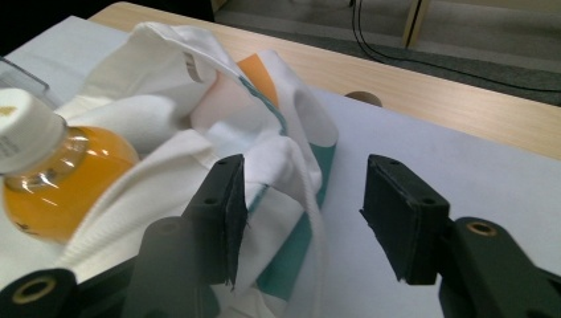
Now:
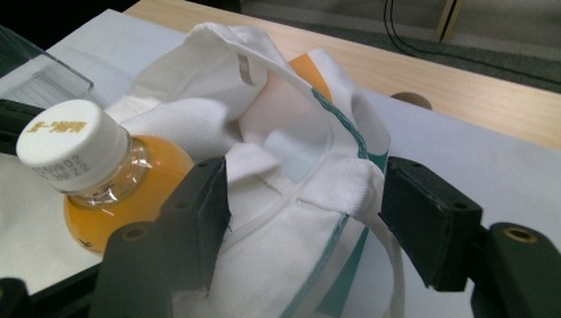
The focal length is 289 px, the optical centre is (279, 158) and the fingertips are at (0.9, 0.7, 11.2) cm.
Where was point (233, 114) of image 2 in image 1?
[183, 110]
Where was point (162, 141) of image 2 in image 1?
[101, 130]
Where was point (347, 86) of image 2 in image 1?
[291, 83]
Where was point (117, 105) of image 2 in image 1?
[69, 104]
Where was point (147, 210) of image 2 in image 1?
[86, 193]
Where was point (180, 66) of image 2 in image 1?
[129, 65]
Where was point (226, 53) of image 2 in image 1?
[174, 52]
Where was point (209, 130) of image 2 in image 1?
[156, 124]
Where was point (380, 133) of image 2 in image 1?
[326, 126]
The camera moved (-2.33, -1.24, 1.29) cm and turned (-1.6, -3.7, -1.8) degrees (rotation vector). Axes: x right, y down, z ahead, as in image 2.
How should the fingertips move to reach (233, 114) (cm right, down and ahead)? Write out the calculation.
Match in image 1: (183, 110)
Lens distortion: small
Without the rotation = (183, 110) rotated by (1.6, 3.7, 1.8) degrees = (205, 100)
Parallax in x = 205 - 233 = -28 px
Pixels from centre = 205 - 279 = -74 px
Depth = (focal length * move right - pixels from centre * move ahead) / parallax = (289 * (-2.33) - (-74) * 1.29) / (-28) = (-673.37 - (-95.46)) / (-28) = -577.91 / (-28) = 20.6 cm
Right of the camera = (x - centre x) * depth / focal length = (233 - 279) * 20.6 / 289 = -3.3 cm
Down from the camera = (y - centre y) * depth / focal length = (114 - 158) * 20.6 / 289 = -3.1 cm
From the fingertips = (right, down, depth) - fingertips = (-3.3, -3.1, 20.6) - (0.9, 0.7, 11.2) = (-4.2, -3.8, 9.4) cm
If I closed now, would that point be between the fingertips? no
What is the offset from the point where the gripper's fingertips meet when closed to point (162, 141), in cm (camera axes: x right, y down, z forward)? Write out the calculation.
Match in image 1: (101, 130)
Lens distortion: small
Without the rotation = (101, 130) rotated by (1.6, 3.7, 1.8) degrees = (126, 118)
Parallax in x = 126 - 162 = -36 px
Pixels from centre = 126 - 279 = -153 px
Depth = (focal length * move right - pixels from centre * move ahead) / parallax = (289 * (-2.33) - (-153) * 1.29) / (-36) = (-673.37 - (-197.37)) / (-36) = -476 / (-36) = 13.2 cm
Right of the camera = (x - centre x) * depth / focal length = (162 - 279) * 13.2 / 289 = -5.3 cm
Down from the camera = (y - centre y) * depth / focal length = (141 - 158) * 13.2 / 289 = -0.8 cm
From the fingertips = (right, down, depth) - fingertips = (-5.3, -0.8, 13.2) - (0.9, 0.7, 11.2) = (-6.2, -1.5, 2.0) cm
If I closed now, would that point be between the fingertips? no
